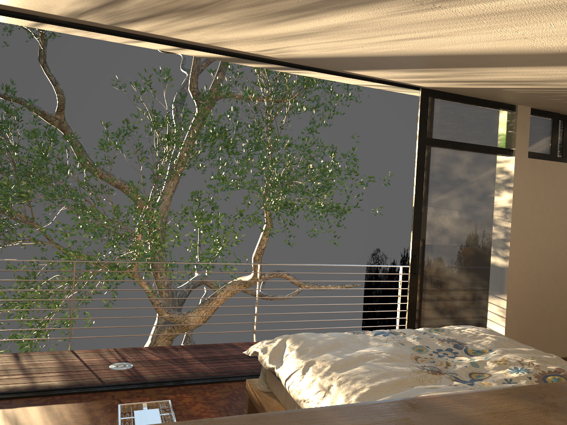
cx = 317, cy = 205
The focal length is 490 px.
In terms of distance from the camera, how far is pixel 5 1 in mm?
2857

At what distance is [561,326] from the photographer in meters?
4.97

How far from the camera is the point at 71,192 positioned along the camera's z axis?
7.73m

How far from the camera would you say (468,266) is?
4552 mm

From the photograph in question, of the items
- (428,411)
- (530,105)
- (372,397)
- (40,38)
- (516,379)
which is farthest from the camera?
(40,38)

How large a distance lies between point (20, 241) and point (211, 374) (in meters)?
7.51

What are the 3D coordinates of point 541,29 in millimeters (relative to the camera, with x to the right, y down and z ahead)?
(922, -724, 2011)

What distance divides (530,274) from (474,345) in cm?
211

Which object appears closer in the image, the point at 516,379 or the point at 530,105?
the point at 516,379

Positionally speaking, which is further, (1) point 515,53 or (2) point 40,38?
(2) point 40,38

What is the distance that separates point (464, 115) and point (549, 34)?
2456 millimetres

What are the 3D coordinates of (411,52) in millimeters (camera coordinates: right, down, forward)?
(543, -883, 2826)

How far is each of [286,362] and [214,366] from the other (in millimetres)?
1624

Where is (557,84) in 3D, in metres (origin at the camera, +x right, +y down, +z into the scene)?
(1.62, -0.81, 3.30)

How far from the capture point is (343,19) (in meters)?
2.27

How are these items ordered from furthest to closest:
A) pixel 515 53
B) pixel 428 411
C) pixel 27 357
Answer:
1. pixel 27 357
2. pixel 515 53
3. pixel 428 411

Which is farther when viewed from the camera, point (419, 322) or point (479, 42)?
point (419, 322)

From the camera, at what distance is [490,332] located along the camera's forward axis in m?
3.20

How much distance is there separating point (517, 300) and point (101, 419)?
3722 mm

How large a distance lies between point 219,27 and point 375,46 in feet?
2.97

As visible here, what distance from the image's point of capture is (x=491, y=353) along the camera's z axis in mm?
2754

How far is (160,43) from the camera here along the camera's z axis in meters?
3.56

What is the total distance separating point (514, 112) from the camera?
4735 mm
